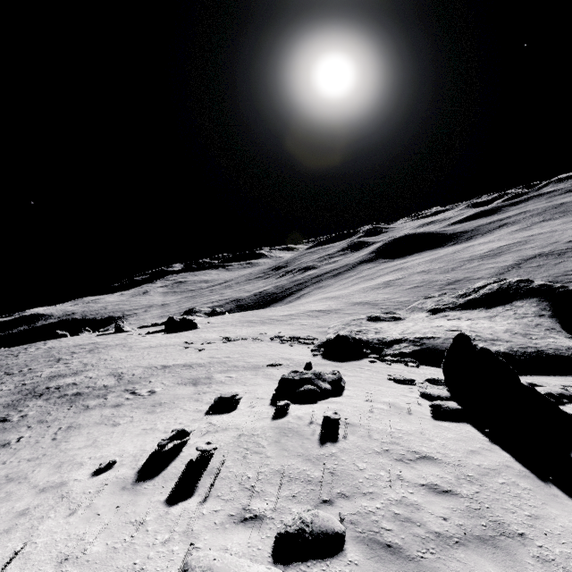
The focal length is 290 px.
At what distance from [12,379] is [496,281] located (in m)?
56.3

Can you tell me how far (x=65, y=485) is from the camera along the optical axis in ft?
24.1

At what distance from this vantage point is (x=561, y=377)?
1694cm

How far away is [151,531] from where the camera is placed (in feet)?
17.0

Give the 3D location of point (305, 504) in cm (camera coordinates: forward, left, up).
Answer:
(559, -38, -427)

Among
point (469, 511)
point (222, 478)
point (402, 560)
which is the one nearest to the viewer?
point (402, 560)

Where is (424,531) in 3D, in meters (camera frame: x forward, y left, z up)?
(4.84, -2.35, -4.15)

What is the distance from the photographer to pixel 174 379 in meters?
18.9

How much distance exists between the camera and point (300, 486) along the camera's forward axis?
6.12 m

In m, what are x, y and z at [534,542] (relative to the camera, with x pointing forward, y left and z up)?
(4.70, -4.08, -4.21)

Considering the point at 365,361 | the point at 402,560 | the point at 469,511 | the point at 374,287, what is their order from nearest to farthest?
the point at 402,560 → the point at 469,511 → the point at 365,361 → the point at 374,287

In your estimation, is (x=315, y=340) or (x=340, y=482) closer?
(x=340, y=482)

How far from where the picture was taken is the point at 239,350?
89.4 feet

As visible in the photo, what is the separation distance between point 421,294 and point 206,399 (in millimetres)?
52881

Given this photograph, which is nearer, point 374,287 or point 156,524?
point 156,524

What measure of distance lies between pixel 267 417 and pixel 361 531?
4.96 metres

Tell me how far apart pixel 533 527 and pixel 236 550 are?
5101mm

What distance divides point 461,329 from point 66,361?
39.9 m

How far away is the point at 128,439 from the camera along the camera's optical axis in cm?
1016

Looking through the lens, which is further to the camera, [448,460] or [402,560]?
[448,460]

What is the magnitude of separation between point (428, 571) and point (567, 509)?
3442 mm

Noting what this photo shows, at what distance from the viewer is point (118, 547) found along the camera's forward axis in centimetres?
484

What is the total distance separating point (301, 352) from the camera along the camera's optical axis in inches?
1024
